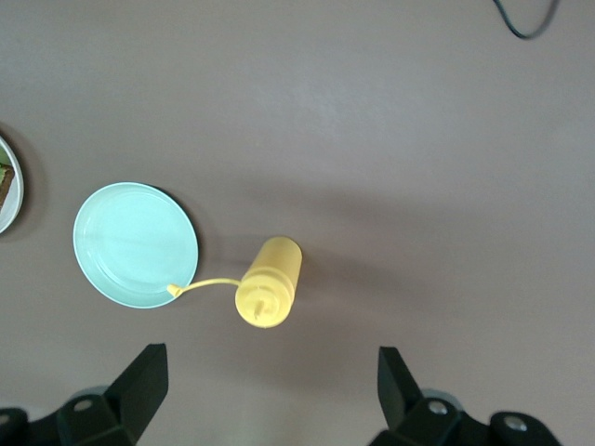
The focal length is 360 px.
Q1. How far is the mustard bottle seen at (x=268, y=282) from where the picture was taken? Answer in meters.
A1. ~0.383 m.

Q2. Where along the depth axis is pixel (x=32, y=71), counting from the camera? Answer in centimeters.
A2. ~52.5 cm.

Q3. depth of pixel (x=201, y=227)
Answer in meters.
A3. ~0.551 m.

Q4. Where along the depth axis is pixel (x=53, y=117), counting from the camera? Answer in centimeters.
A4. ~53.7 cm.

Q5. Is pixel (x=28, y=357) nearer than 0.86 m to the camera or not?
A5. Yes.

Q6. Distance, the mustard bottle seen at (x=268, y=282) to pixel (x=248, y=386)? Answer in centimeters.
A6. ~31.1 cm.

